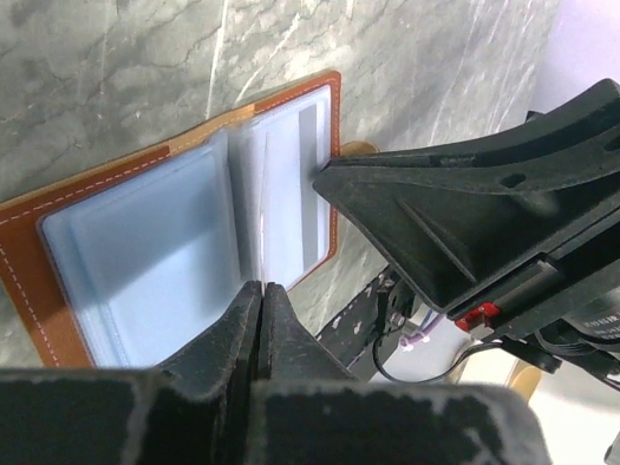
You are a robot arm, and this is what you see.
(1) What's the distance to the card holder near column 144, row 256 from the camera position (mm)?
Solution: About 151 millimetres.
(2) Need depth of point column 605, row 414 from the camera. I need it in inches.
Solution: About 32.2 inches.
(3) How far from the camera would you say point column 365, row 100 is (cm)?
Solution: About 24.4 centimetres.
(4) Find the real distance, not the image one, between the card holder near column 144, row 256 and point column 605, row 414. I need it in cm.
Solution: About 92.6 centimetres.
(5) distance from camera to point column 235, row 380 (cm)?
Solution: About 7.3 centimetres.
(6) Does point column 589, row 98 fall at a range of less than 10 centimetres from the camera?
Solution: No.
